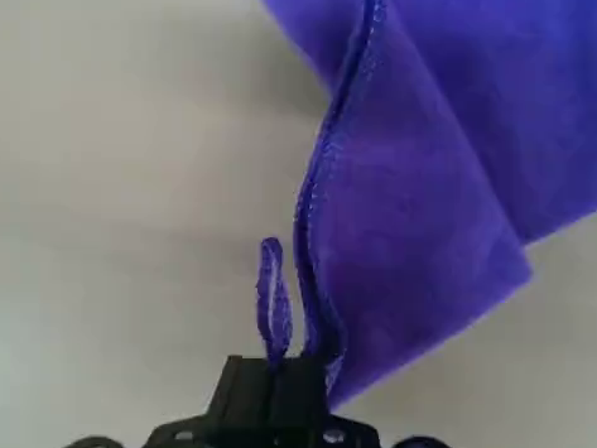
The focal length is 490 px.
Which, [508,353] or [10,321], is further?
[10,321]

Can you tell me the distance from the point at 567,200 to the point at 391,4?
117mm

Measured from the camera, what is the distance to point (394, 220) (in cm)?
23.2

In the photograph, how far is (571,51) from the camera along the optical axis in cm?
19.1

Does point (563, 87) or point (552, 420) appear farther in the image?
point (552, 420)

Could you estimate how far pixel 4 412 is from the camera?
367 mm

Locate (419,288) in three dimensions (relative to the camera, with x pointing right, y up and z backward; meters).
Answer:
(0.060, -0.032, -0.241)

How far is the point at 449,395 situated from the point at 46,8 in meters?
0.293

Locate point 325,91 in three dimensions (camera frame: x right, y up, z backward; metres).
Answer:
(0.012, 0.059, -0.219)

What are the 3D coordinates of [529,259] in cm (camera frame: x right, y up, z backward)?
(11.4, -1.7, -23.8)

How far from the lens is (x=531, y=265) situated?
0.785ft

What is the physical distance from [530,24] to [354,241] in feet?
0.382

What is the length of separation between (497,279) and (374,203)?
0.257ft

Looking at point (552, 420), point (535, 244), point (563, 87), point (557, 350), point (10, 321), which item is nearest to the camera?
point (563, 87)

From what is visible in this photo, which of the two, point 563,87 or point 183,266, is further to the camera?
point 183,266

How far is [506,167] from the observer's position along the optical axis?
0.710 ft

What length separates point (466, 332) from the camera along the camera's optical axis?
0.263 m

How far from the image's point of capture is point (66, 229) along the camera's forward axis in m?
0.279

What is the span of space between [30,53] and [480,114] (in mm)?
211

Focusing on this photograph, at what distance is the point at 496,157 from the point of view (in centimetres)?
21.6

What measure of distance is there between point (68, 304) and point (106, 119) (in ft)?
0.423

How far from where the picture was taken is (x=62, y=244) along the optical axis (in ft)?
0.934

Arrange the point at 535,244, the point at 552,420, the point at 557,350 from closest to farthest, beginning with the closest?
the point at 535,244 < the point at 557,350 < the point at 552,420
